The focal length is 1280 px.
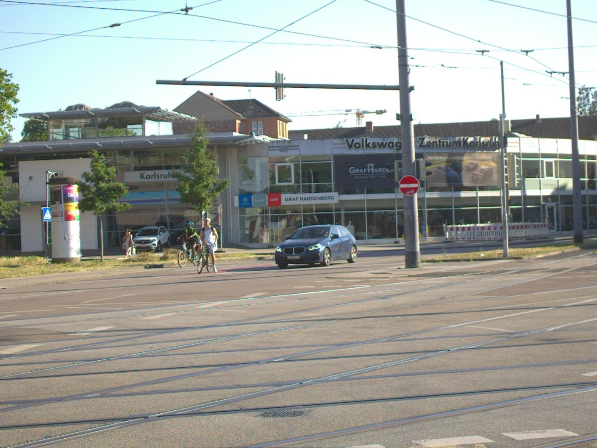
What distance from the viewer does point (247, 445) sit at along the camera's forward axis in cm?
887

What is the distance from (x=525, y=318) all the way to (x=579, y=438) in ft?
35.1

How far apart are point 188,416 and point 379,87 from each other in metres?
28.6

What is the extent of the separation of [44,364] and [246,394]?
4.04 meters

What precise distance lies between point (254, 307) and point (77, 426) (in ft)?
44.5

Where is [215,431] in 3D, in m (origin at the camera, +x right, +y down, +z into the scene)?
(-0.61, 1.51, 9.37)

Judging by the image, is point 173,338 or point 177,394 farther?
point 173,338

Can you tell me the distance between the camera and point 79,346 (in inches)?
657

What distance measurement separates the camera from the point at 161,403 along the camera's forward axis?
11.1 meters

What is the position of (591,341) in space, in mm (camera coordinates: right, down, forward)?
(3506, 1395, 15379)

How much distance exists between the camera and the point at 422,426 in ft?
31.4

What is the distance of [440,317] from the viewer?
65.7ft

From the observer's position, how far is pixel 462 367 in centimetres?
1299

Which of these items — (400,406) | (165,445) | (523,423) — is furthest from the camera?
(400,406)

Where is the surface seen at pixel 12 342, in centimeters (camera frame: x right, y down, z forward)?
(-396, 163, 1763)

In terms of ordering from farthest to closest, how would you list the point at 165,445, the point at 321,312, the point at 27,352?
the point at 321,312, the point at 27,352, the point at 165,445

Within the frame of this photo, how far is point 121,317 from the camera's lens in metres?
22.0

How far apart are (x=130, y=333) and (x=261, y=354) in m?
3.98

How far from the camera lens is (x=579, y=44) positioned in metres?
58.2

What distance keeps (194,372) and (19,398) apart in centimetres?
231

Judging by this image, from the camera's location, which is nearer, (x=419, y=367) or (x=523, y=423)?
(x=523, y=423)

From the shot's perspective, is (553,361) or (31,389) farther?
(553,361)

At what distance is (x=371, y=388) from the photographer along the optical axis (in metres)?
11.5
